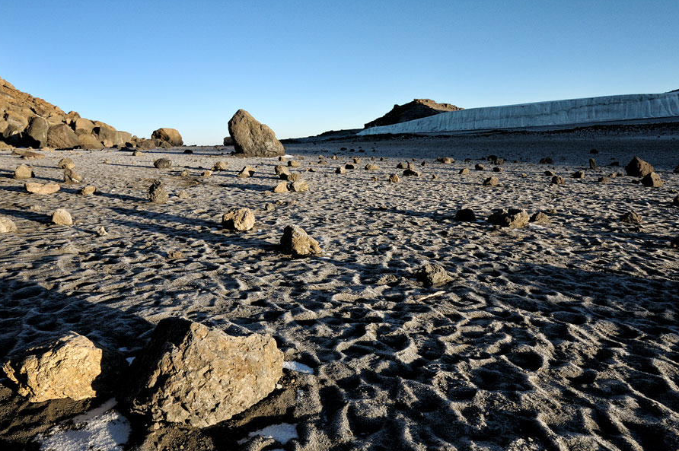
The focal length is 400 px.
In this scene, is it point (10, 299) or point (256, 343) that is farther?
point (10, 299)

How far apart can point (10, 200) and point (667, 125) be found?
39172 mm

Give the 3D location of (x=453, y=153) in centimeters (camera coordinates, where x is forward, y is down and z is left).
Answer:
(2266, -405, -634)

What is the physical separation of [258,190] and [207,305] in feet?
21.1

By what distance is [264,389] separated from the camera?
2.34 m

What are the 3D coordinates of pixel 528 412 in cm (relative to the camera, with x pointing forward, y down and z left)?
(230, 105, -105)

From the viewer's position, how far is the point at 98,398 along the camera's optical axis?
7.48 feet

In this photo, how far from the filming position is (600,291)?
4089mm

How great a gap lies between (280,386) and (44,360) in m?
1.32

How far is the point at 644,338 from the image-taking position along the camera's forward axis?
3193 mm

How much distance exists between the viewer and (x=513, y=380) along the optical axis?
261 cm

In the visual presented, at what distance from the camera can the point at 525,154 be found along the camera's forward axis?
2013 cm

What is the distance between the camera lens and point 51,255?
15.6 feet

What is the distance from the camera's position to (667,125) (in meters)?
30.8

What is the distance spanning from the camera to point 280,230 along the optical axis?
6323mm

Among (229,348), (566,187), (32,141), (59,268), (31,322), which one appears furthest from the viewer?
(32,141)

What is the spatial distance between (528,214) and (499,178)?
5304 millimetres

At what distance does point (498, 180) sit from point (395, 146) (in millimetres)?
19155

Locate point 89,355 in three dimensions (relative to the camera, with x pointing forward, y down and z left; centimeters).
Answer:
(228, 75, 145)

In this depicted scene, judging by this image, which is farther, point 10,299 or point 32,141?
point 32,141

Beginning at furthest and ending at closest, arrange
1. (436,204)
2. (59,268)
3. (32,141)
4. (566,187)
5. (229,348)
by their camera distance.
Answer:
(32,141) > (566,187) > (436,204) > (59,268) > (229,348)

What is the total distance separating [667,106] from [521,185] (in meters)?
45.3

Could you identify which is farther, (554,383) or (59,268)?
(59,268)
